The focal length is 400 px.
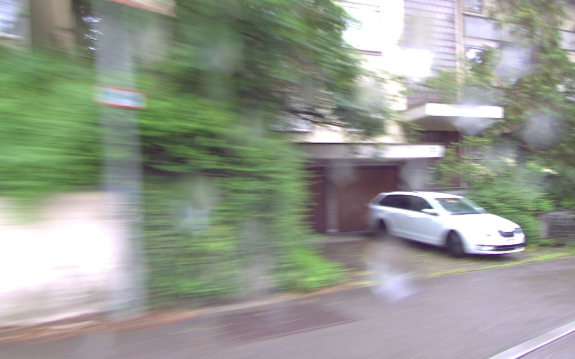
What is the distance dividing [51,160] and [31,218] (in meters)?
0.66

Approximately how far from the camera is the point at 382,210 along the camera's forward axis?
39.1ft

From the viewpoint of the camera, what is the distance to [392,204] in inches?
461

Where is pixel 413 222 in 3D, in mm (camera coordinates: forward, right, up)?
(10677, 3406, -1112)

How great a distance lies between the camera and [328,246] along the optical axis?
10.8 metres

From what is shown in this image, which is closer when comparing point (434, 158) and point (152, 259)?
point (152, 259)

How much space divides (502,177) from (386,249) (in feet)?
17.4

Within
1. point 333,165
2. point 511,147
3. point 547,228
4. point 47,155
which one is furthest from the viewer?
point 511,147

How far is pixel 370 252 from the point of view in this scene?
391 inches

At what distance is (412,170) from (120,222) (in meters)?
11.8

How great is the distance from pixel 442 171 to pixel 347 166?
3.17m

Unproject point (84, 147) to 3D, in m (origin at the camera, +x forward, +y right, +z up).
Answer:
(4.72, -2.32, 0.34)

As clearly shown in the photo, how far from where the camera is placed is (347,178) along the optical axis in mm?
14232

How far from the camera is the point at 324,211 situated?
1387 centimetres

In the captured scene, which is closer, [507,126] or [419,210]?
[419,210]

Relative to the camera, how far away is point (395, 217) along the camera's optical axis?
1134 centimetres

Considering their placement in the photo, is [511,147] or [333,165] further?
[511,147]

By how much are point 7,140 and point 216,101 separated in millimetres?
2562

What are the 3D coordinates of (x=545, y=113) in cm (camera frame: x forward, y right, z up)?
(1390, 905, 221)

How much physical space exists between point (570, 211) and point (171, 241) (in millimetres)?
13745

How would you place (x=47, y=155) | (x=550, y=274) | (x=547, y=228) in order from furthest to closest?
(x=547, y=228)
(x=550, y=274)
(x=47, y=155)

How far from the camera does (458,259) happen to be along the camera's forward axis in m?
8.91

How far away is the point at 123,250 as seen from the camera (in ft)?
14.9
